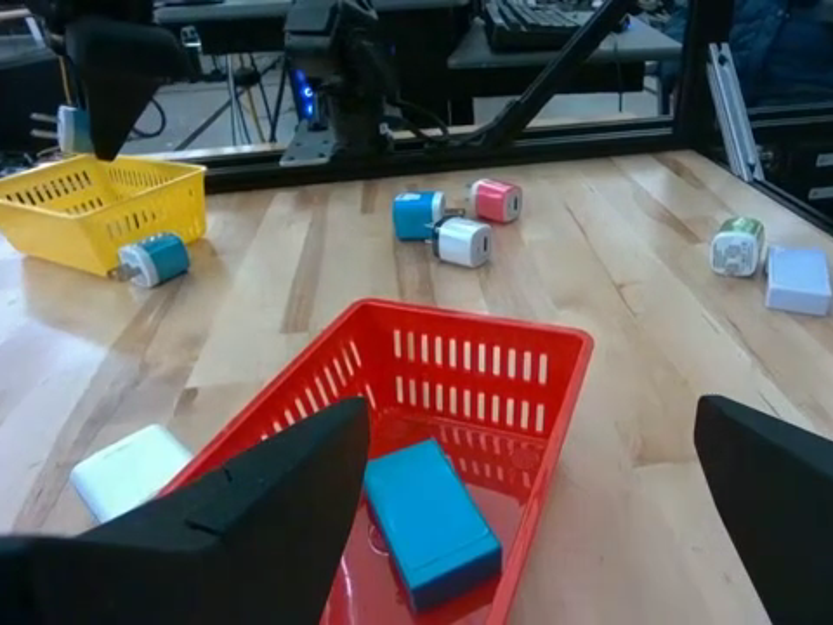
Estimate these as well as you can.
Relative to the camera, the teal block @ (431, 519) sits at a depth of 206 mm.
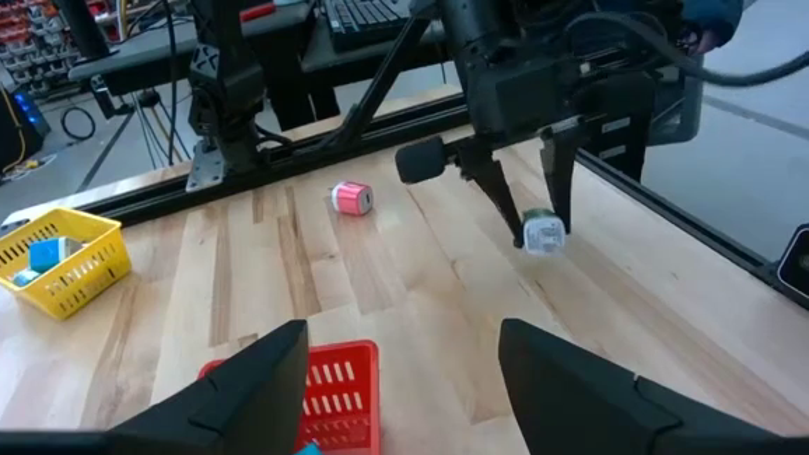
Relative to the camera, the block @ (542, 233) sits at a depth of 335 mm.
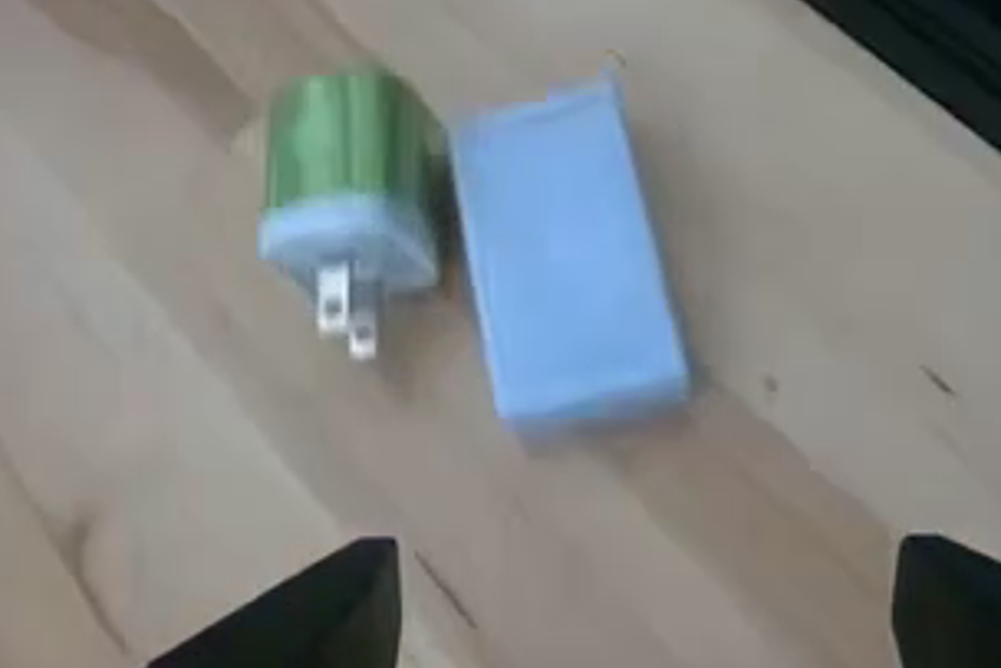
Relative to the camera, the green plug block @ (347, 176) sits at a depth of 180 mm.
